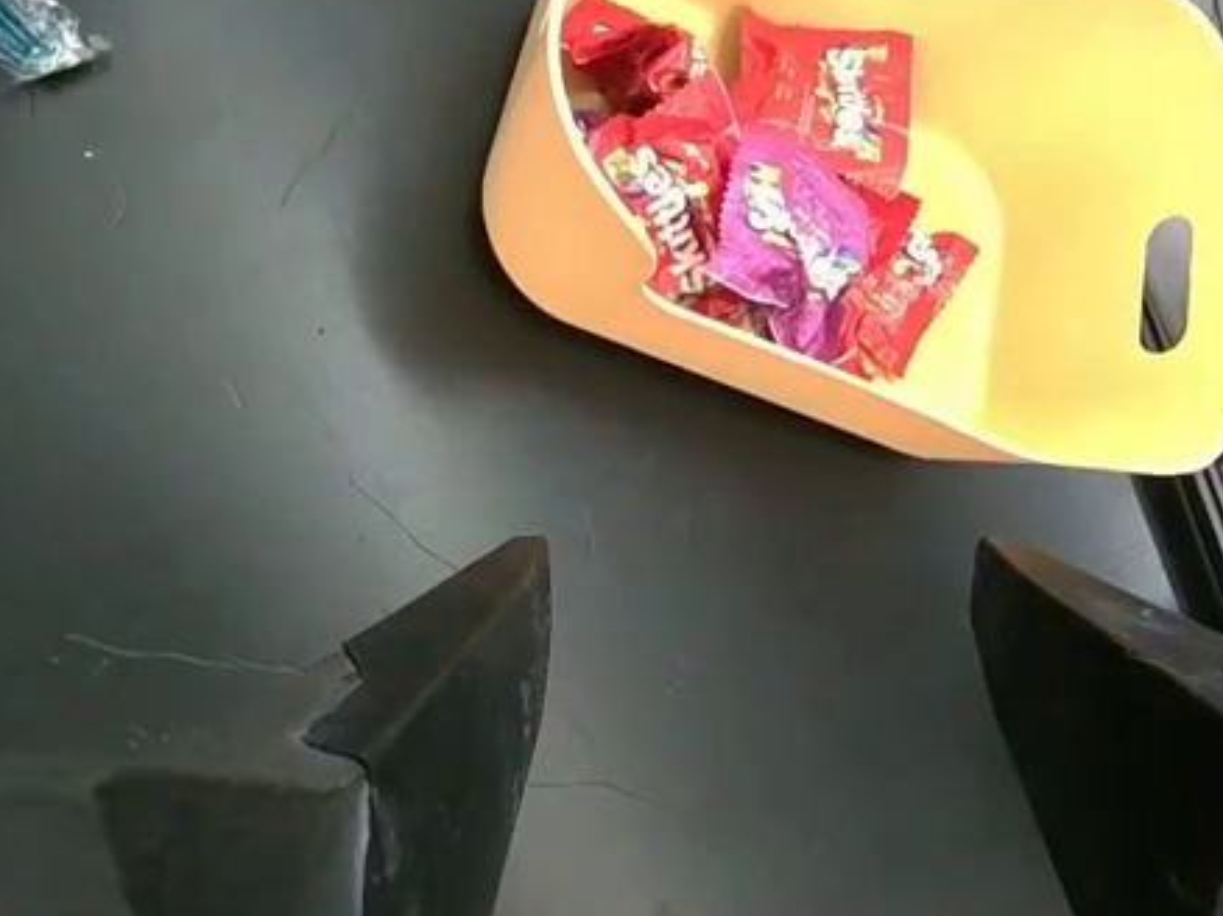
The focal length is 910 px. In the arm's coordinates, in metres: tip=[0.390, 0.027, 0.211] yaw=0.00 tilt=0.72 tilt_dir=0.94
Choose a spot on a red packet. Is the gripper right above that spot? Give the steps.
Red packet: pixel (825, 74)
Spot straight below the gripper: (406, 599)
Offset right in the picture ≈ 0.140 m
Offset up in the picture ≈ 0.204 m
Picture right, in the arm's axes = (cos(yaw), sin(yaw)) = (cos(0.00), sin(0.00)) = (1.000, 0.000)
Picture up, in the arm's axes = (-sin(yaw), cos(yaw)) = (0.000, 1.000)
Move = offset right × picture right + offset up × picture up = 0.140 × (1.000, 0.000) + 0.204 × (0.000, 1.000) = (0.140, 0.204) m
New position = tip + move = (0.390, 0.027) + (0.140, 0.204) = (0.530, 0.231) m
Length of the move = √(0.140² + 0.204²) = 0.247 m
Lined up (within 0.02 m)? 0.247 ≥ 0.02, so no
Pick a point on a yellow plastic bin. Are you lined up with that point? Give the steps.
Yellow plastic bin: pixel (1081, 141)
Spot straight below the gripper: (406, 599)
Offset right in the picture ≈ 0.264 m
Offset up in the picture ≈ 0.197 m
Picture right, in the arm's axes = (cos(yaw), sin(yaw)) = (cos(0.00), sin(0.00)) = (1.000, 0.000)
Picture up, in the arm's axes = (-sin(yaw), cos(yaw)) = (0.000, 1.000)
Move = offset right × picture right + offset up × picture up = 0.264 × (1.000, 0.000) + 0.197 × (0.000, 1.000) = (0.264, 0.197) m
New position = tip + move = (0.390, 0.027) + (0.264, 0.197) = (0.654, 0.224) m
Length of the move = √(0.264² + 0.197²) = 0.329 m
Lined up (within 0.02 m)? 0.329 ≥ 0.02, so no
